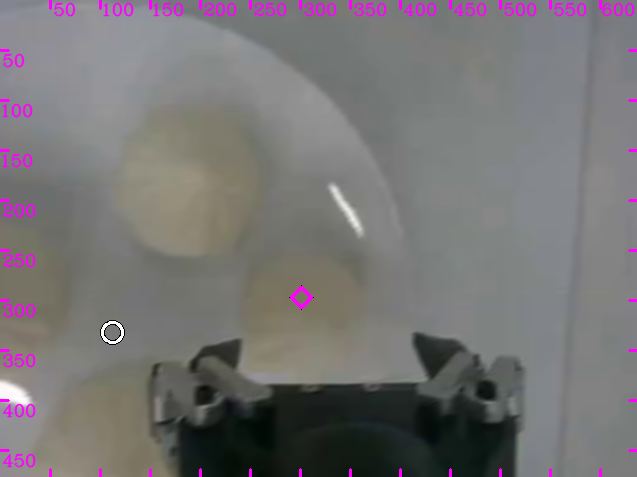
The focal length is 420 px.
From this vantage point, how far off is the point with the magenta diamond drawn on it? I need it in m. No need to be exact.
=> Depth: 0.27 m.
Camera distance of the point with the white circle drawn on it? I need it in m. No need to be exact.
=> Approximately 0.22 m.
